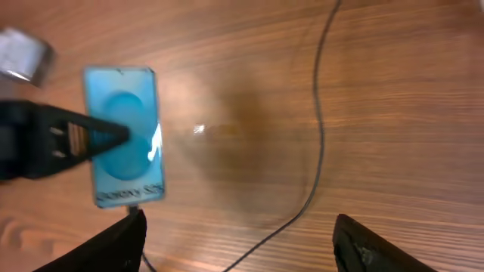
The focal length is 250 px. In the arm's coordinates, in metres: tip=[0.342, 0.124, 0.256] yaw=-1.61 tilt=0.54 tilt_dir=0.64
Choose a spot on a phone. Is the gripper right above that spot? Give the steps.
Phone: at (119, 87)
Where the gripper would land: (306, 157)
Error right in the image ≈ -0.173 m
Error up in the image ≈ 0.081 m
Image right, in the arm's axes = (cos(yaw), sin(yaw)) = (cos(-1.61), sin(-1.61)) = (-0.039, -0.999)
Image up, in the arm's axes = (-sin(yaw), cos(yaw)) = (0.999, -0.039)
Move = error right × image right + error up × image up = -0.173 × (-0.039, -0.999) + 0.081 × (0.999, -0.039) = (0.088, 0.170) m
Target = tip + move = (0.342, 0.124) + (0.088, 0.170) = (0.430, 0.294) m
Length of the move = √(0.088² + 0.170²) = 0.191 m
Lined up (within 0.02 m)? 0.191 ≥ 0.02, so no
